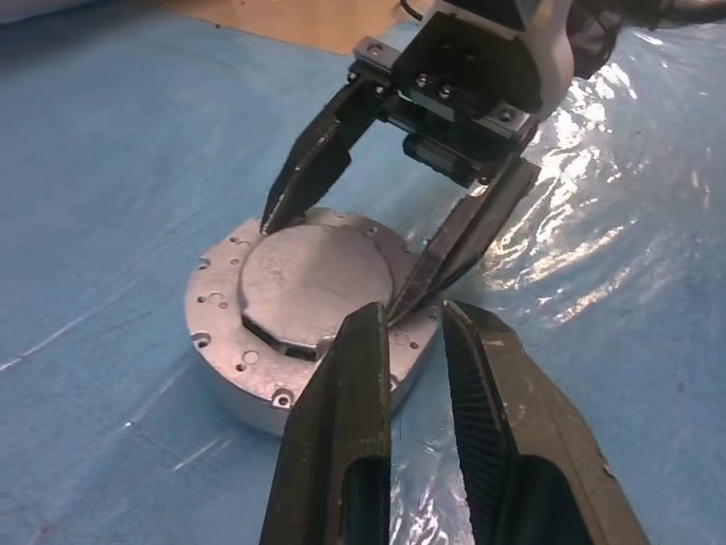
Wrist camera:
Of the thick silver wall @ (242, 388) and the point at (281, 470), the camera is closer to the point at (281, 470).
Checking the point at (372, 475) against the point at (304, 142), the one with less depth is the point at (372, 475).
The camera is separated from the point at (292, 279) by 0.166 metres.
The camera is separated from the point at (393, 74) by 0.182 metres.
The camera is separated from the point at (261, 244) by 0.177 metres.
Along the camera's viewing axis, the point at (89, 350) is 0.193 metres out.
